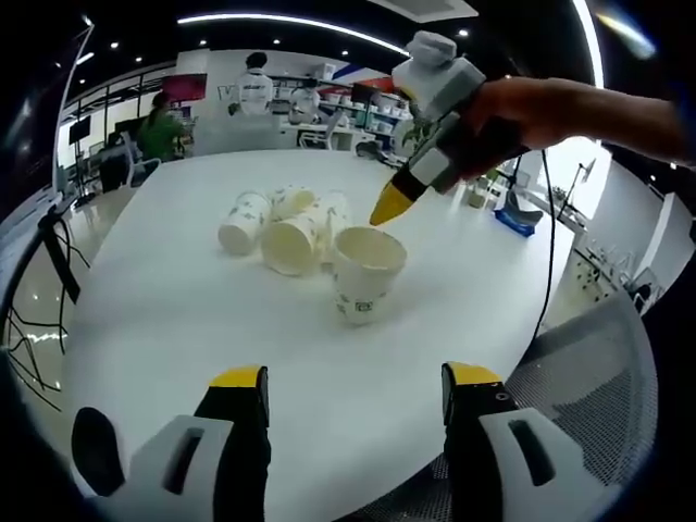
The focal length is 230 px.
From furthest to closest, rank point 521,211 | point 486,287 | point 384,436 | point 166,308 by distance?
point 521,211, point 486,287, point 166,308, point 384,436

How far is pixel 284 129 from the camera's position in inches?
94.72

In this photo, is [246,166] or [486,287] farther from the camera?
[246,166]

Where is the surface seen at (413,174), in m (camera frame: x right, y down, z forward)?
(0.053, -0.074, 0.187)

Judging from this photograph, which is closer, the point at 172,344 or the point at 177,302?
the point at 172,344

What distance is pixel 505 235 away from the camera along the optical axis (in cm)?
60.0

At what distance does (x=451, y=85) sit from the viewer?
0.453ft

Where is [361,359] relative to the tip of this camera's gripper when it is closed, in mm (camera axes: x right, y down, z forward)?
(11, 51, 95)

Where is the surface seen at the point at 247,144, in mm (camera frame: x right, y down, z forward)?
(-507, -551, 916)

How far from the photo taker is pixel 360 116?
12.505 feet

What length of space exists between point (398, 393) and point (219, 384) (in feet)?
0.56

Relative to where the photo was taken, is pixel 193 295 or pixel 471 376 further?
pixel 193 295

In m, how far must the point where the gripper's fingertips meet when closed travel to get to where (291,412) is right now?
0.10

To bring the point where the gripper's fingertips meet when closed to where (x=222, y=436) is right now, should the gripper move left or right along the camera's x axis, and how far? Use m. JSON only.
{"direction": "left", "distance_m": 0.038}

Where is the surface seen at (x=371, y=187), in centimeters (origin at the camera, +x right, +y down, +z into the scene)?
(5.4, -22.0, 68.1)

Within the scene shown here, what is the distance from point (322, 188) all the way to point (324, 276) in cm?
36.0

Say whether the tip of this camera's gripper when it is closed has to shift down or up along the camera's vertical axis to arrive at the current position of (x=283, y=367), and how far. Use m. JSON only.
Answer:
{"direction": "down", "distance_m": 0.052}

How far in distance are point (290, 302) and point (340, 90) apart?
5.70m

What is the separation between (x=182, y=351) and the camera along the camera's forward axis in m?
0.17

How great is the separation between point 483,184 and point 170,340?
3.192 ft

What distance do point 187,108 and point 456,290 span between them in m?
3.10

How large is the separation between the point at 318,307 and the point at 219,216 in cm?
29.5

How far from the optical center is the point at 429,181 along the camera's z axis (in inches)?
7.37

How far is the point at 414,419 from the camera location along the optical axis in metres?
0.17

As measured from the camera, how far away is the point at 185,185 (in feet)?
1.67

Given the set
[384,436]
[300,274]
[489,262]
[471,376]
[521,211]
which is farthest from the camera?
[521,211]

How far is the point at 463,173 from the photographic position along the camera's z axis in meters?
0.19
